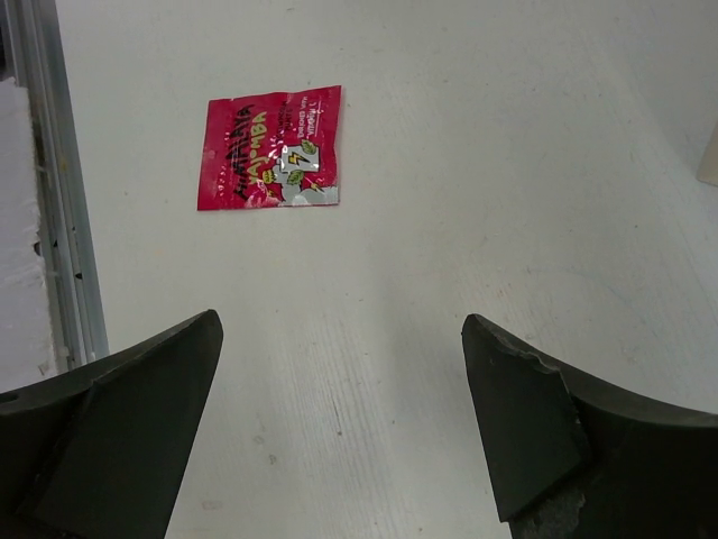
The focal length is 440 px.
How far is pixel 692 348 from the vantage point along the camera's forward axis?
24.4cm

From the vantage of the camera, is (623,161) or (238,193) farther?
(238,193)

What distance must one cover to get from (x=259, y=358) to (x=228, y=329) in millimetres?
31

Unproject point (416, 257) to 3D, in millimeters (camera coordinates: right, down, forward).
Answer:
(37, -12, 285)

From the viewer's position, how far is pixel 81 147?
0.36m

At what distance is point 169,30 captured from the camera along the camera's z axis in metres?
0.36

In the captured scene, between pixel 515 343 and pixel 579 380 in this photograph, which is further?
pixel 515 343

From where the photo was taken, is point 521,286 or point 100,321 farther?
point 100,321

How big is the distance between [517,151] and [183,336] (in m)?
0.24

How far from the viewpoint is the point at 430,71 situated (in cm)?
30.5

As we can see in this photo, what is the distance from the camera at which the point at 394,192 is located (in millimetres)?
296

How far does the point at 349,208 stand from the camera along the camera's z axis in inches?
11.83

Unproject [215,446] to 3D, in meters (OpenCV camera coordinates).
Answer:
(-0.096, 0.113, 0.291)

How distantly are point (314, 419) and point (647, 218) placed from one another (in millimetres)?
238

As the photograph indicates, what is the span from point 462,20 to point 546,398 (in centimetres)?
30.3

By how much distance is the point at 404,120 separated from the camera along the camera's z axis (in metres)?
0.30

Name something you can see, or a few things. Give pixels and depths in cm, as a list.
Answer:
- sachet (270, 148): 31.5 cm
- metal rail (45, 168): 36.5 cm

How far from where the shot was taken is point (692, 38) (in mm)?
272
